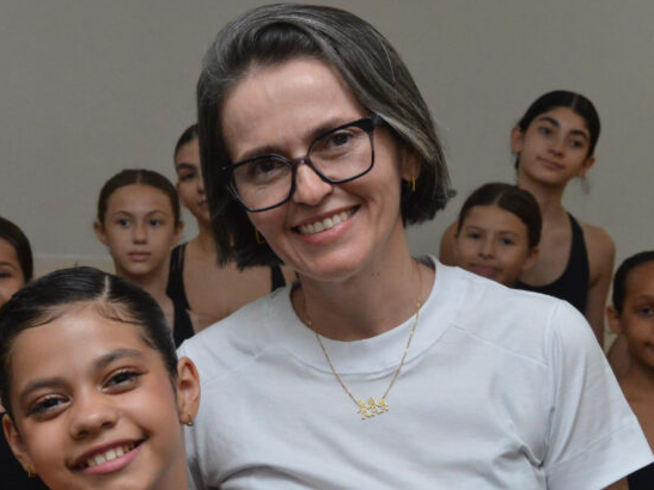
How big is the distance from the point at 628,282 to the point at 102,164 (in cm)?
218

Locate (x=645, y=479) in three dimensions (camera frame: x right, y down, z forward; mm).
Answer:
(725, 535, 2687)

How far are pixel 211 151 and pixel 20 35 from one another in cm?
326

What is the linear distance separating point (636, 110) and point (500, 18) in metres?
0.68

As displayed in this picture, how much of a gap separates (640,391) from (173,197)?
140 centimetres

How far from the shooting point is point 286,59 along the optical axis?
1.25m

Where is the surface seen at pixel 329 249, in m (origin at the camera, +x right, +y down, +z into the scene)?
(0.00, 0.00, 1.24)

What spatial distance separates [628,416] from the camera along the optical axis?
1.28m

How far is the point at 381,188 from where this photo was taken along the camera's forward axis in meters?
1.26

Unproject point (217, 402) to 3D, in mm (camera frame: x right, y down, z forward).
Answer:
(-126, 180, 1347)

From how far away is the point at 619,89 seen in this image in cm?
484

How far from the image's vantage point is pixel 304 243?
125 centimetres

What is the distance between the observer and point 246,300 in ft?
11.3

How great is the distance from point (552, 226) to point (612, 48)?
133 centimetres

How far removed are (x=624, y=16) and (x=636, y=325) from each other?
2.31 m

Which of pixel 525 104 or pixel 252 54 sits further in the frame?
pixel 525 104

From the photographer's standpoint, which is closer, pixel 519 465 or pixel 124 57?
pixel 519 465

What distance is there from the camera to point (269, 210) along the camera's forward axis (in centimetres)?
124

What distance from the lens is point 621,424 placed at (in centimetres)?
126

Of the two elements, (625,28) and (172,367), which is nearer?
(172,367)

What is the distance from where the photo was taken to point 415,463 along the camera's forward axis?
49.4 inches
